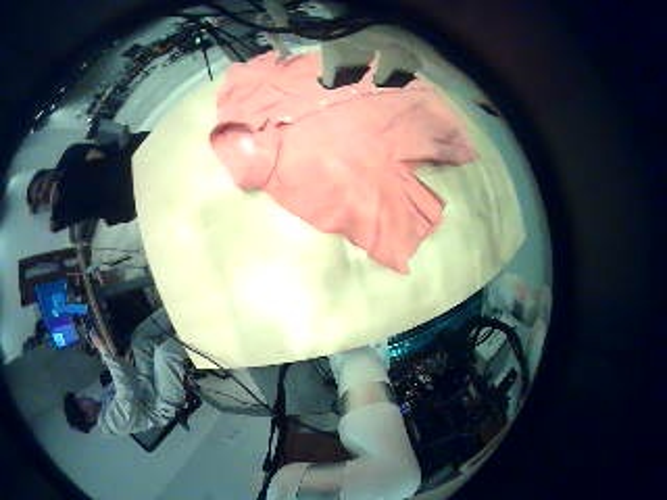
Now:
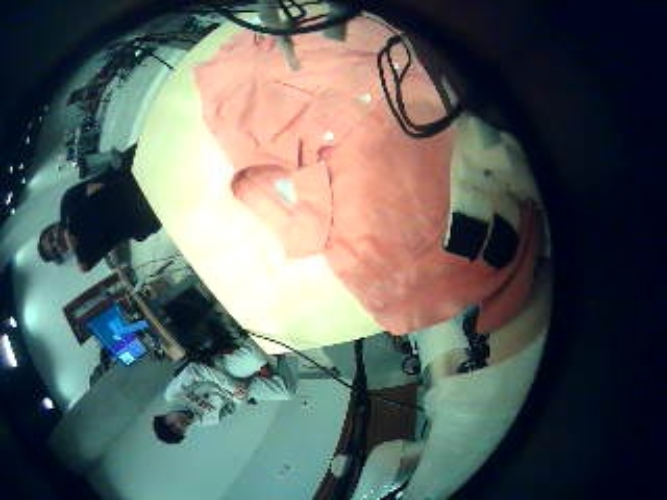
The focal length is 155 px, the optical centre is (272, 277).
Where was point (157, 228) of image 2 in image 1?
[131, 217]
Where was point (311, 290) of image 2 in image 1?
[246, 310]
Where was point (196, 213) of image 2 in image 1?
[170, 217]
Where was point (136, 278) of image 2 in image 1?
[92, 259]
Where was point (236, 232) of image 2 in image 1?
[197, 243]
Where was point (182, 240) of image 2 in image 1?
[149, 236]
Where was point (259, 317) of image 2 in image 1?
[195, 328]
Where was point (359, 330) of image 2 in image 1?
[283, 355]
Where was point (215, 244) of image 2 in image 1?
[176, 249]
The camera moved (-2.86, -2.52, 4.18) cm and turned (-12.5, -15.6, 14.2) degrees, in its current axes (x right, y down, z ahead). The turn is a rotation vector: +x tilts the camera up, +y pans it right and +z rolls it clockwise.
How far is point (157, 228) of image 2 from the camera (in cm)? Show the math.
Match in image 1: (131, 217)
Lens distortion: too large to triangulate
Depth ≈ 97.3 cm
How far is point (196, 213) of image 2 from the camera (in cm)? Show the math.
Match in image 1: (170, 217)
Lens distortion: too large to triangulate
Depth ≈ 30.1 cm
